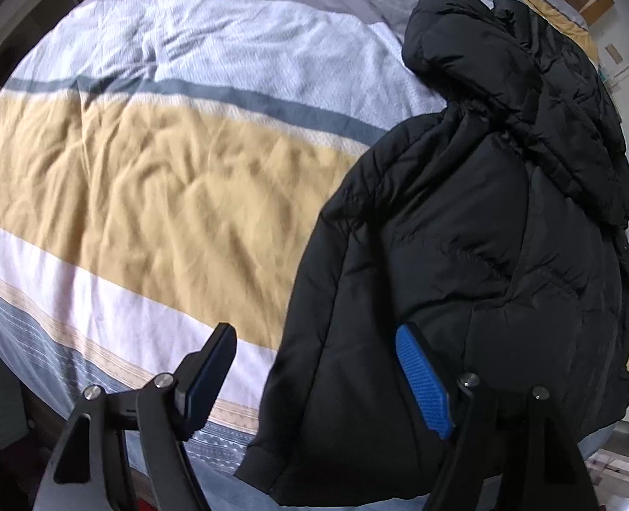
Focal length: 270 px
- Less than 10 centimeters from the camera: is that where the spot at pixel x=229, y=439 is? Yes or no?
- no
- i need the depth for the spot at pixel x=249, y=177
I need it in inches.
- approximately 7.7 inches
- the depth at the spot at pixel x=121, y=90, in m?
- approximately 0.190 meters
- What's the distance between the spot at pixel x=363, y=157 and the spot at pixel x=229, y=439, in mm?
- approximately 230 millimeters
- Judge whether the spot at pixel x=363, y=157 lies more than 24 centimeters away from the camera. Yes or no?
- no
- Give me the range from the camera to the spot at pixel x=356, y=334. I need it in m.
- approximately 0.138 meters
